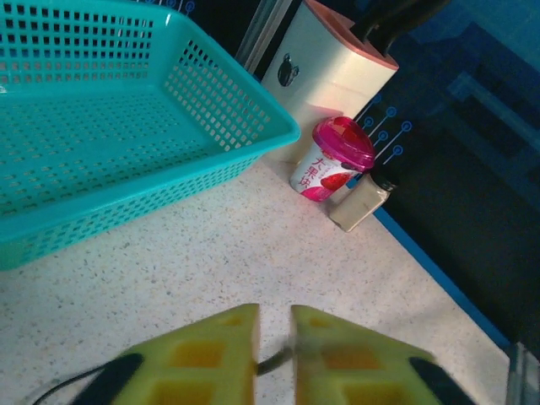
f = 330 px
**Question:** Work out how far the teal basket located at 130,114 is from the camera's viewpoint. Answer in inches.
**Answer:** That's 16.6 inches.

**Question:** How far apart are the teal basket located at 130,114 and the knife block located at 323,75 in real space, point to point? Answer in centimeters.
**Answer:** Close to 25.4 centimeters.

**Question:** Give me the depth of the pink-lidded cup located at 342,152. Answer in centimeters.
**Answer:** The camera is 42.9 centimeters from the pink-lidded cup located at 342,152.

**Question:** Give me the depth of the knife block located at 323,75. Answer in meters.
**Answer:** I'd estimate 0.421 meters.

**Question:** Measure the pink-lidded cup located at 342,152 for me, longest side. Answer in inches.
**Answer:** 5.1 inches, roughly.

